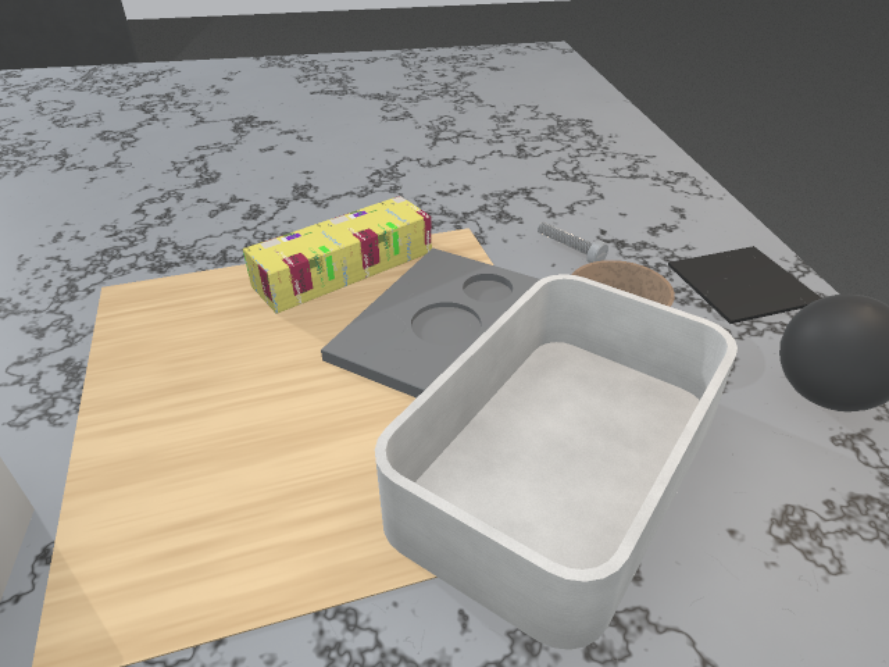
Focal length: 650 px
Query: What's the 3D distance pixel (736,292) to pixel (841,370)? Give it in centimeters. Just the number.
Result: 13.5
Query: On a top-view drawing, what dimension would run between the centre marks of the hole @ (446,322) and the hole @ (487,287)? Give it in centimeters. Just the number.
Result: 5.1
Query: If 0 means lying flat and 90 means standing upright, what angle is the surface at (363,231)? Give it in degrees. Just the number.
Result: 1
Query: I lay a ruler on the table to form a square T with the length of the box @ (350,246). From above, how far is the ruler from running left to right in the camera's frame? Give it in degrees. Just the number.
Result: 54
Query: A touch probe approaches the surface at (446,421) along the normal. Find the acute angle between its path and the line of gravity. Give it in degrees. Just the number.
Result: 90
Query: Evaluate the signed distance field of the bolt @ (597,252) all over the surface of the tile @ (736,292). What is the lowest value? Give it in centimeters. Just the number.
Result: 4.7
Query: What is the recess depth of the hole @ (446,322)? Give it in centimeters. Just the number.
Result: 0.4
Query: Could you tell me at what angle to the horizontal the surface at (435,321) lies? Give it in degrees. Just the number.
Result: 0
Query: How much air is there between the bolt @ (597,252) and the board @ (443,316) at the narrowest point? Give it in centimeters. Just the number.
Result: 5.0
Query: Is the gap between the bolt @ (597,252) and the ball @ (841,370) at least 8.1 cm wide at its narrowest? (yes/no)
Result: Yes
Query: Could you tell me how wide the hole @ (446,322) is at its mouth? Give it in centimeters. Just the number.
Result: 4.7
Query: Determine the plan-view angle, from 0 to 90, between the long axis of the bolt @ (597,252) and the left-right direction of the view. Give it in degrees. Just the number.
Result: 46
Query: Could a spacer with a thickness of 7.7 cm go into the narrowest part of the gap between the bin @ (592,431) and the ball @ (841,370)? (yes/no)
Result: No
